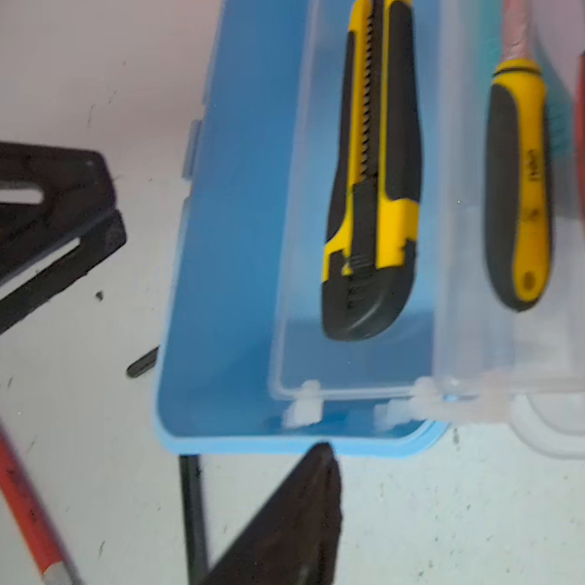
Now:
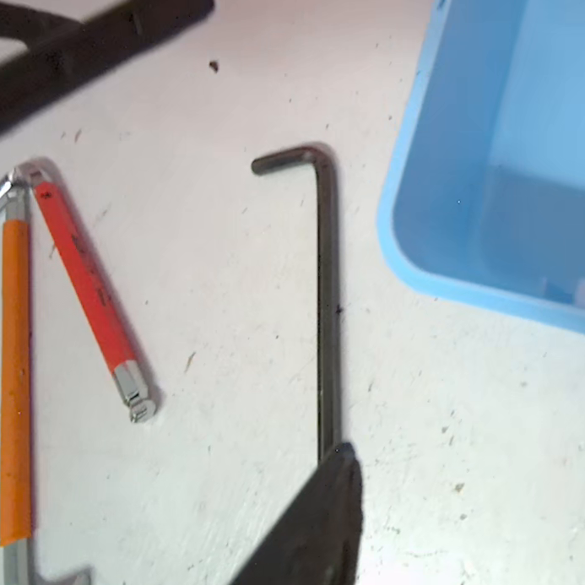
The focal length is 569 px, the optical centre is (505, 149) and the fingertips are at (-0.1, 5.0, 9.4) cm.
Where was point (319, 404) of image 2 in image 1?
[188, 557]
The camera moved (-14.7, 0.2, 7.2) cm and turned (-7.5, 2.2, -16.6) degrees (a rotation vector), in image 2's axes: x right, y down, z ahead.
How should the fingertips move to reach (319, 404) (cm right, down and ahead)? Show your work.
In image 1: (188, 557)
Lens distortion: small
With the camera's turn undone = (188, 557) rotated by (7.5, -2.2, 16.6) degrees = (93, 361)
Shift in x = 93 - 319 = -226 px
Pixels from centre = 93 - 505 = -412 px
Depth = (focal length * move right - pixels from centre * move ahead) / shift = (569 * (-14.7) - (-412) * 7.2) / (-226) = (-8364.3 - (-2966.4)) / (-226) = -5397.9 / (-226) = 23.9 cm
Right of the camera ≈ -7.8 cm
Down from the camera ≈ 10.0 cm
From the fingertips = (right, down, depth) - fingertips = (-7.8, 10.0, 23.9) - (-0.1, 5.0, 9.4) = (-7.7, 5.0, 14.5) cm
Between the fingers? no
